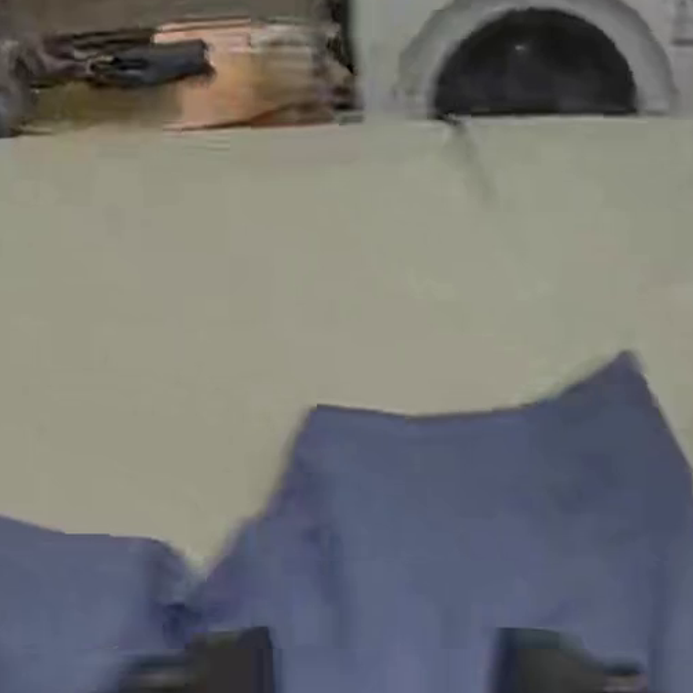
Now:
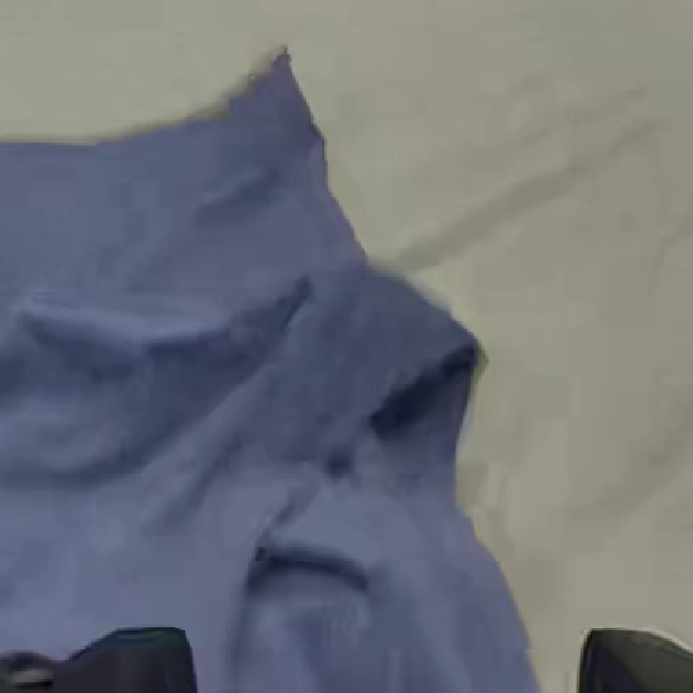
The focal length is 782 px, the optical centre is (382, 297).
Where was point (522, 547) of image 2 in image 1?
out of view
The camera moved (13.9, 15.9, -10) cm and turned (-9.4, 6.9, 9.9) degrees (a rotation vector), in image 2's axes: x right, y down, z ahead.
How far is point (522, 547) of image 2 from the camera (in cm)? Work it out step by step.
In image 1: out of view, so can't triangulate
Depth ≈ 18.6 cm
